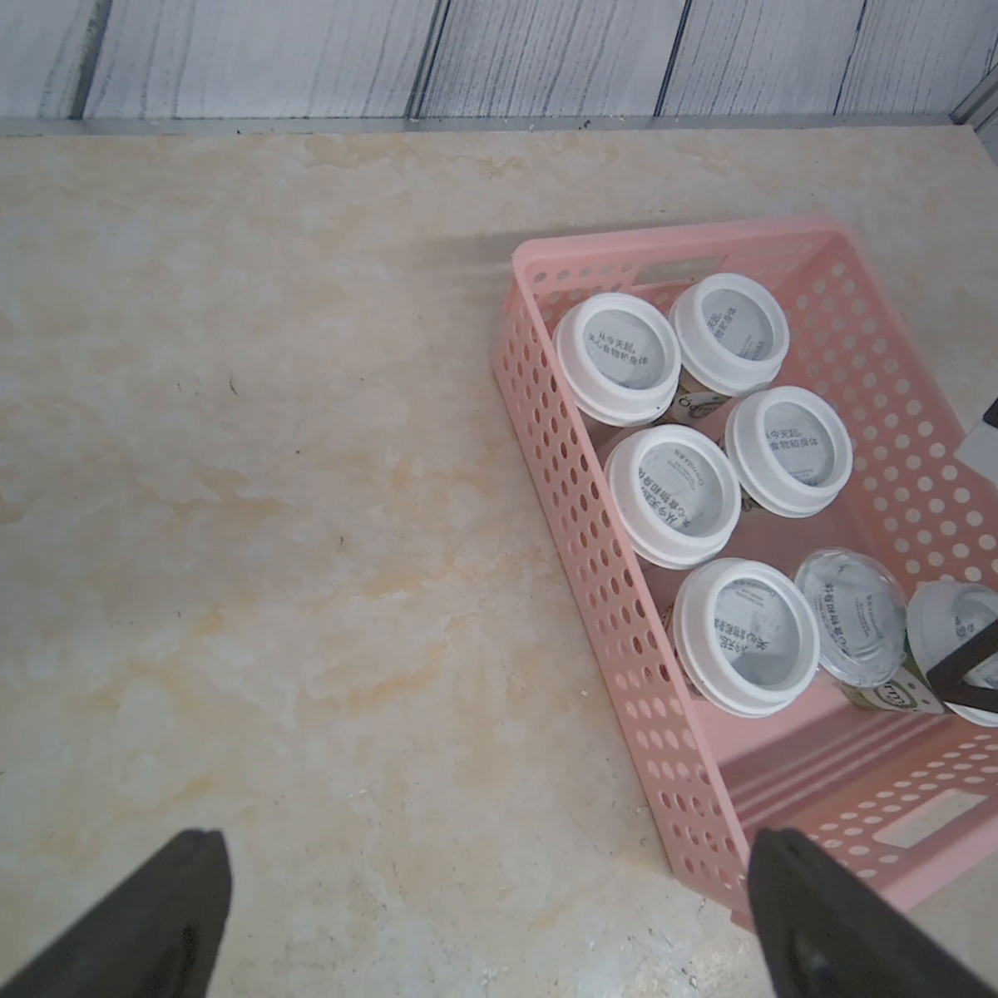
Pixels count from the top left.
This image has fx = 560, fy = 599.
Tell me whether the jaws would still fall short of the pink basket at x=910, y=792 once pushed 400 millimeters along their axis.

no

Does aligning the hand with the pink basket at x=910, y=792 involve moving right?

yes

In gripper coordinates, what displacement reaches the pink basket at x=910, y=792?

right 243 millimeters, then down 175 millimeters, then forward 149 millimeters

